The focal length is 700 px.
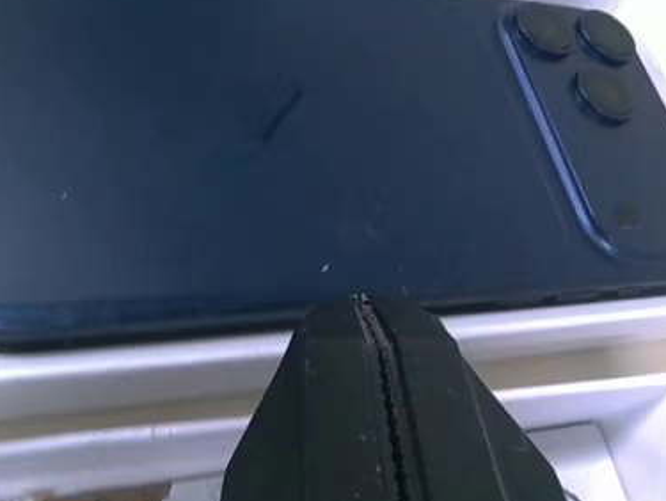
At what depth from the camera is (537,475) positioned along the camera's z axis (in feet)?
0.218

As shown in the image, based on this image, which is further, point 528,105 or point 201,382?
point 528,105

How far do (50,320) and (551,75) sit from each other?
4.76 inches

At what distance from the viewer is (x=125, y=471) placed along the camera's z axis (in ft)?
0.326

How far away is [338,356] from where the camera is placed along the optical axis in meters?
0.076

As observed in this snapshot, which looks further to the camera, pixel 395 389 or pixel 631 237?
pixel 631 237

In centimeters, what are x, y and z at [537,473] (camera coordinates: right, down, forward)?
(1.9, 2.1, 6.7)

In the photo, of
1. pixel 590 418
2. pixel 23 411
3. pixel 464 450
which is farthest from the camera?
pixel 590 418

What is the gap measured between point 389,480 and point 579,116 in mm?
118

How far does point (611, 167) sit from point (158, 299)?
0.103m

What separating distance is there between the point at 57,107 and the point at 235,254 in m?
0.037

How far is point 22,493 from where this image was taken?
0.316ft

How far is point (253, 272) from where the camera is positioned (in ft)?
0.349

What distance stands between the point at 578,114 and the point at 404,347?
0.100 metres

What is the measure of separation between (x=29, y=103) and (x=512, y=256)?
3.43 inches

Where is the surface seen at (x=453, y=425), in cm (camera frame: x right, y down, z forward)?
(1.2, 1.7, 6.8)

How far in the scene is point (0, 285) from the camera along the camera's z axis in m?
0.092

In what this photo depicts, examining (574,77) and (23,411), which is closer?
(23,411)

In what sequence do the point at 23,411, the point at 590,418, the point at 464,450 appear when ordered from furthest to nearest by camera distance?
1. the point at 590,418
2. the point at 23,411
3. the point at 464,450

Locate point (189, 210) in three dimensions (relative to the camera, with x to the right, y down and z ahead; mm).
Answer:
(-22, -6, 107)

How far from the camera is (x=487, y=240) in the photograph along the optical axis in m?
0.130

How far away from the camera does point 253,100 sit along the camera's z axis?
12.5 centimetres

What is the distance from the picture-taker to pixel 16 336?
9.1 cm
